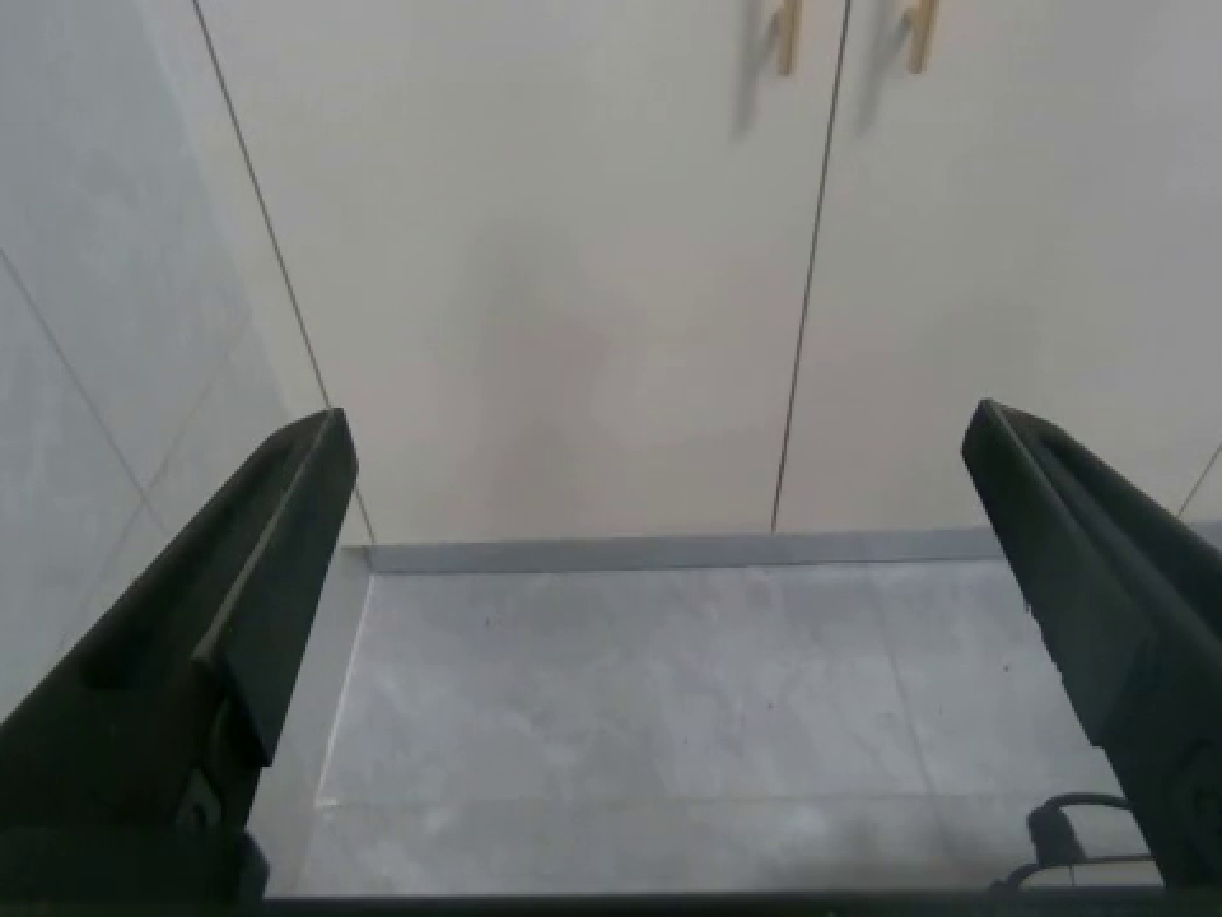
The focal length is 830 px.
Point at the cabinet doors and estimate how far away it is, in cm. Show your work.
Pixel: (553, 255)
Edge pixels: (294, 271), (808, 271)
Size in pixels = 808 − 294 = 514 px
Physical size ≈ 38.2 cm
Distance = focal length × physical size ÷ size in pixels = 830 × 38.2 ÷ 514 = 61.7 cm
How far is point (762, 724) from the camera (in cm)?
79.3
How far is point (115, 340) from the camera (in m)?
0.461
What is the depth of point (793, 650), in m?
0.849
